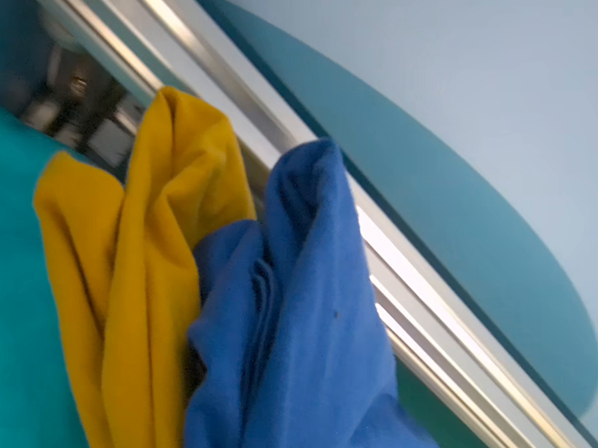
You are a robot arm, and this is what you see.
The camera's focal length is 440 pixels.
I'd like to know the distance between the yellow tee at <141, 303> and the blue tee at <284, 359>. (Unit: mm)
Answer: 34 millimeters
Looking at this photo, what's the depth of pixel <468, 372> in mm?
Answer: 240 millimeters
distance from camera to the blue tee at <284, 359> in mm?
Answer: 92 millimeters
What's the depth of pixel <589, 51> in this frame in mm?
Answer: 177 millimeters
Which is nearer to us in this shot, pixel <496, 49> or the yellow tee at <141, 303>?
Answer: The yellow tee at <141, 303>
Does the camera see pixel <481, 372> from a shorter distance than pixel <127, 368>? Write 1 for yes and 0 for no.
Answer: 0
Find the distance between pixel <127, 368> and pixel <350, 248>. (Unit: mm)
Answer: 62 millimeters
